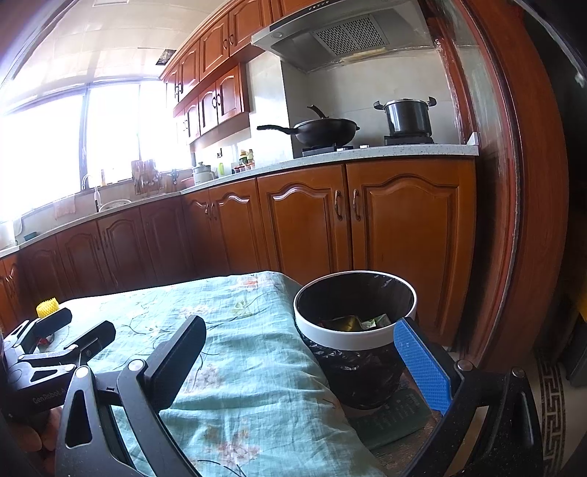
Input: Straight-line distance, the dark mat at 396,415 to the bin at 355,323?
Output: approx. 0.225 m
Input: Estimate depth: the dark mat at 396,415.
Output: approx. 0.311 m
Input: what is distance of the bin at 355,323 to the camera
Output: approx. 0.317 m
